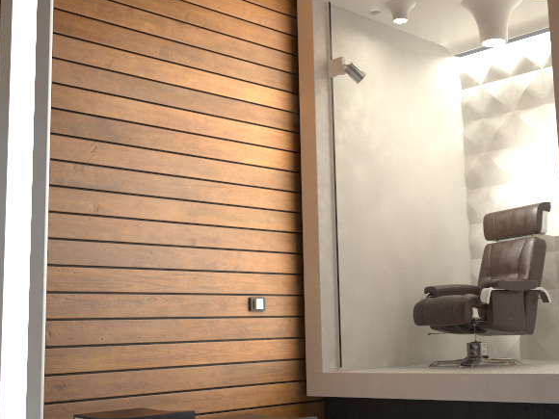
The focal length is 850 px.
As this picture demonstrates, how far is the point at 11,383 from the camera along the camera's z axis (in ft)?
14.7

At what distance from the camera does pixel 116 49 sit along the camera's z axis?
478 cm

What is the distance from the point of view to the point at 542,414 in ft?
14.3

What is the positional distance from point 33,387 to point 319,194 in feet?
6.88

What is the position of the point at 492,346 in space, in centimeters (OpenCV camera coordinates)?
(161, 103, 633)

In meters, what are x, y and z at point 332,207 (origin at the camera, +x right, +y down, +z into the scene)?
(0.34, -0.01, 5.54)

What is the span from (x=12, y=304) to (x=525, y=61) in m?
4.01

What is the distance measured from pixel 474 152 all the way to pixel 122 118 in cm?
301

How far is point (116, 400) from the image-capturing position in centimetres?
452

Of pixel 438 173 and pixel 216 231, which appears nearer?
pixel 216 231

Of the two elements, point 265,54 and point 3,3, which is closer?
point 3,3

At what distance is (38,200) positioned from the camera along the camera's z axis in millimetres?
4447

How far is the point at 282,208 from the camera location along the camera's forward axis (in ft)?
18.0

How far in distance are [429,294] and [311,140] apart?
4.37ft

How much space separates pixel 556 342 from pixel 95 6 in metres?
3.80

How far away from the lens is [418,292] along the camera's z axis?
6046 mm

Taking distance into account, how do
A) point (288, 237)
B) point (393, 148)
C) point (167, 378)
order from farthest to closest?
1. point (393, 148)
2. point (288, 237)
3. point (167, 378)

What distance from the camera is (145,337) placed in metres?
4.69

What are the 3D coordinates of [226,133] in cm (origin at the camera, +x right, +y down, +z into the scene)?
(-32, -47, 525)

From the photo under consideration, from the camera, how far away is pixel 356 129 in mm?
5799

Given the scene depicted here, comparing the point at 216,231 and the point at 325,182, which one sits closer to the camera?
the point at 216,231

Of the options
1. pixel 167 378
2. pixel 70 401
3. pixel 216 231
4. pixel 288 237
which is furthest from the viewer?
pixel 288 237

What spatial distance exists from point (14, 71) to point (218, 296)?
168cm
